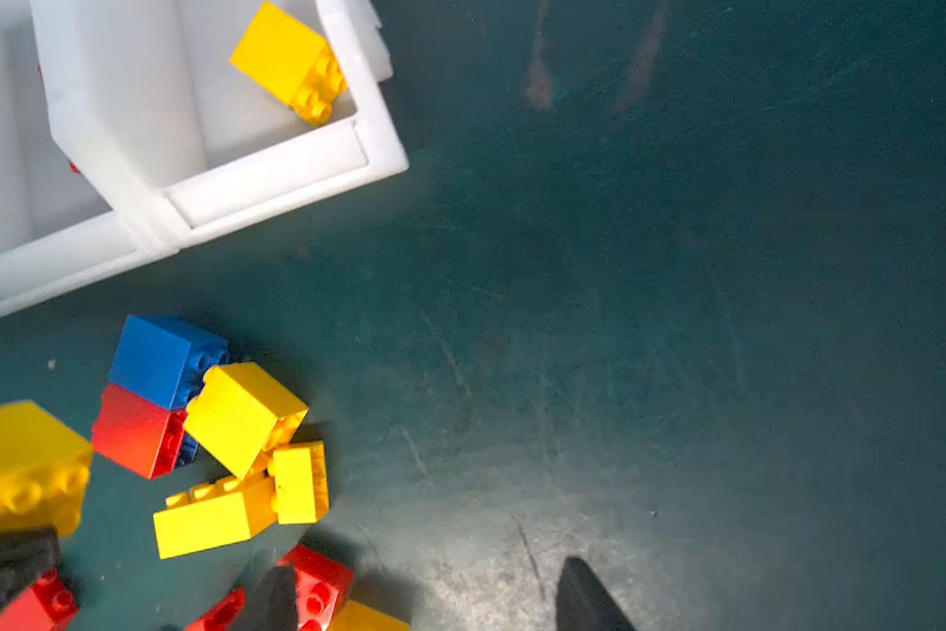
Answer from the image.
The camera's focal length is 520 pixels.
1. A list of the two items meant to run from left to right was accidentally written right to left. Which item heads that mistaken list, the red lego seen at (36, 618) or the yellow lego seen at (284, 54)?
A) the yellow lego
B) the red lego
A) the yellow lego
2. From the wrist camera's view, on which side of the gripper, right or left, could another object sit while sharing the small blue brick seen at (165, 353)'s side?
A) right
B) left
B) left
3. If you had to point to where the red lego seen at (36, 618) is, would you point left or right of centre?
A) left
B) right
A) left
4. From the camera's view, which way, left or right, would the gripper need to slide to meet the small blue brick seen at (165, 353)?
A) right
B) left
B) left
5. If the camera were rotated 180 degrees about its viewing axis, would the yellow lego seen at (284, 54) appear to the left of the gripper?
A) yes
B) no
B) no
